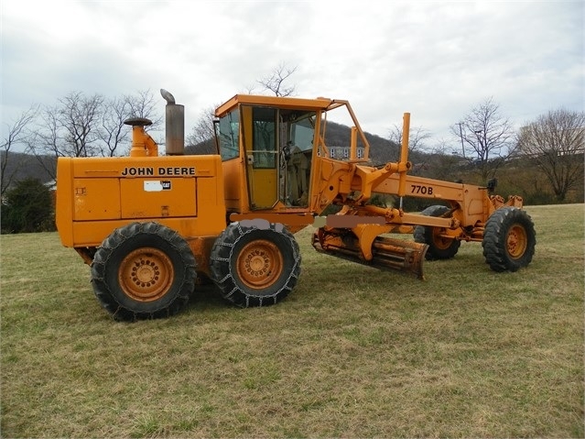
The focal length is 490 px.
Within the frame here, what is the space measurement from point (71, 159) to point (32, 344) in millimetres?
2195

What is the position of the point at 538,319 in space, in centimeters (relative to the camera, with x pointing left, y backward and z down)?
(-269, -530, 109)

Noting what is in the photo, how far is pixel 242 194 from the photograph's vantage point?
6.56 metres

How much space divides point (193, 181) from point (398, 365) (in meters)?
3.44

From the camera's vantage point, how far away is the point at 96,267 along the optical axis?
532 cm

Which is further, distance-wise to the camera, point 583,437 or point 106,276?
point 106,276

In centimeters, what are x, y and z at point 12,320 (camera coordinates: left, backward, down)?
(328, -570, 118)

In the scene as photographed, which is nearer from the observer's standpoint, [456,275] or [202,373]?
[202,373]

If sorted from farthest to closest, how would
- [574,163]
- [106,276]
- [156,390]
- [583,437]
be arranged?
[574,163], [106,276], [156,390], [583,437]

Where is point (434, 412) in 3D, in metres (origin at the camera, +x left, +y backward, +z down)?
(-0.95, -3.26, 1.29)

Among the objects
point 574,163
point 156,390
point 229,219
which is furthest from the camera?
point 574,163

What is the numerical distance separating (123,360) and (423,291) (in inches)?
163

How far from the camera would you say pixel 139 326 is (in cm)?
528

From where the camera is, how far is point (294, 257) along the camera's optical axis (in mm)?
6188

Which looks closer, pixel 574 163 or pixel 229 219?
pixel 229 219

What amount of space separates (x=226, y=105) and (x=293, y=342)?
361cm

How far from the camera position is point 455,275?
7.85 m

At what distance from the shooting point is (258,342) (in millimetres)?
4715

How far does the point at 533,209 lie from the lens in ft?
78.1

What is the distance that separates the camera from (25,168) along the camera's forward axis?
109ft

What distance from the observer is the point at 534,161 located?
40594 millimetres

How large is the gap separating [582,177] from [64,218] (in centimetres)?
4198

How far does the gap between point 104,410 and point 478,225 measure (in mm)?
7426
